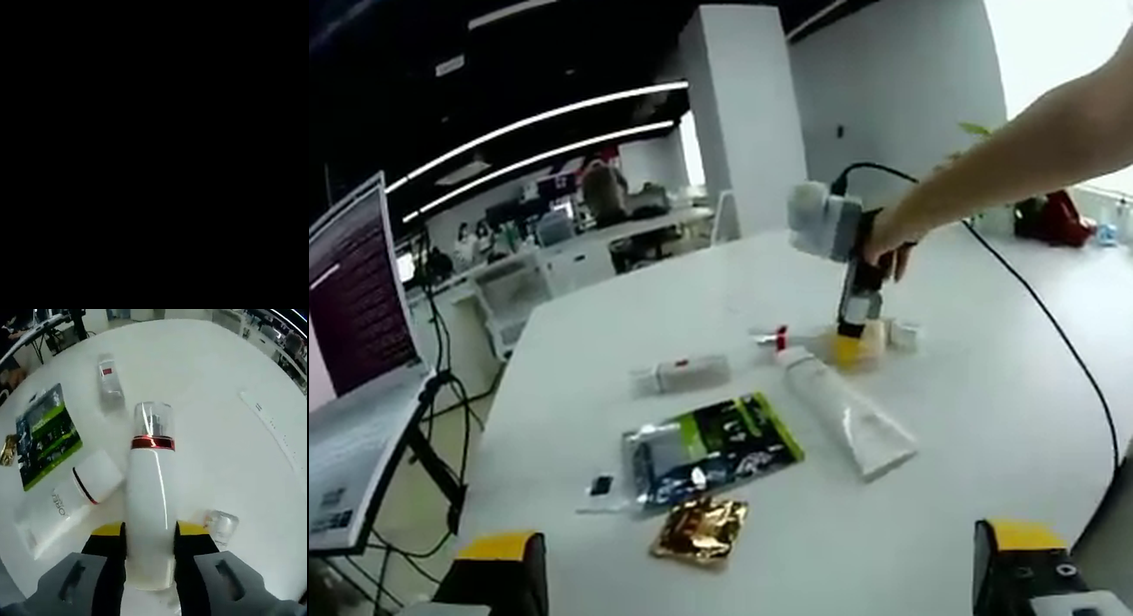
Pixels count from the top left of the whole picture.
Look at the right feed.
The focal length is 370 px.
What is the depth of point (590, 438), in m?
0.382
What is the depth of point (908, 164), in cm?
253.6
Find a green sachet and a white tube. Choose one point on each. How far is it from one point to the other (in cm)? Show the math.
Green sachet: pixel (710, 450), depth ~ 33.8 cm
White tube: pixel (848, 416), depth ~ 32.8 cm
Difference across the image ~ 13.1 cm
Depth difference = 33.8 - 32.8 = 1.0 cm
Distance = sqrt(difference across the image**2 + depth difference**2) = sqrt(13.1**2 + 1.0**2) = 13.1 cm
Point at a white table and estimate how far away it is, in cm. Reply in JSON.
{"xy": [890, 568], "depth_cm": 20.6}
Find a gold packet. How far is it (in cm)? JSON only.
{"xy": [700, 530], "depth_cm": 25.7}
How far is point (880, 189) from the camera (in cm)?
289.7
